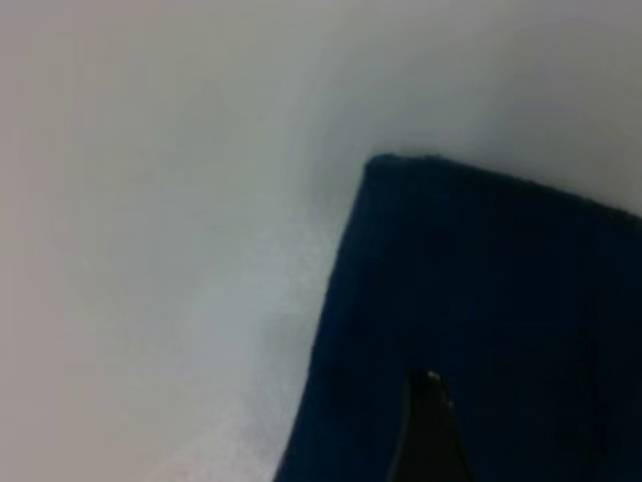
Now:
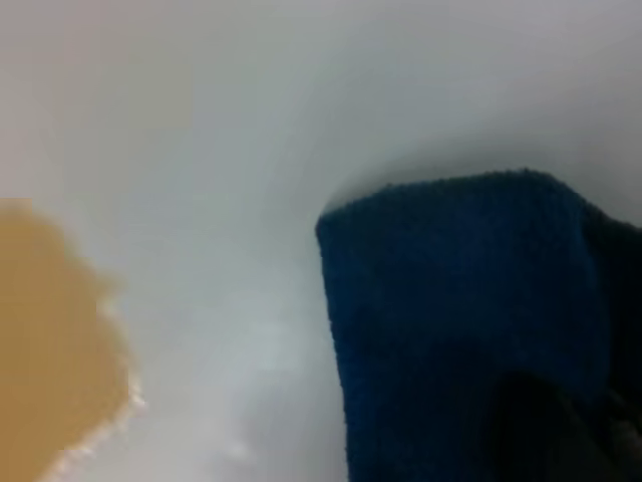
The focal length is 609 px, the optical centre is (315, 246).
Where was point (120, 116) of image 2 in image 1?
out of view
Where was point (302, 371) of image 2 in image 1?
out of view
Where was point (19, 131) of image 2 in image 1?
out of view
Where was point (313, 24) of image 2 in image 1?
out of view
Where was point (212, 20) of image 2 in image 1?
out of view
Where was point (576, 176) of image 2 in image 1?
out of view
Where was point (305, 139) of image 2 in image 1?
out of view
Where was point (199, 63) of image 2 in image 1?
out of view
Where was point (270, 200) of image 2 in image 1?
out of view
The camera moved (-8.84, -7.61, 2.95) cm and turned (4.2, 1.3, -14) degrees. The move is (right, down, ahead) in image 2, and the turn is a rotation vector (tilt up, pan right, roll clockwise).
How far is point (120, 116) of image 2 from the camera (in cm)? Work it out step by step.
In image 1: out of view, so can't triangulate
Depth ≈ 14.0 cm
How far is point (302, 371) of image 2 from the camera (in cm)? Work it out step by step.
In image 1: out of view, so can't triangulate
Depth ≈ 14.1 cm
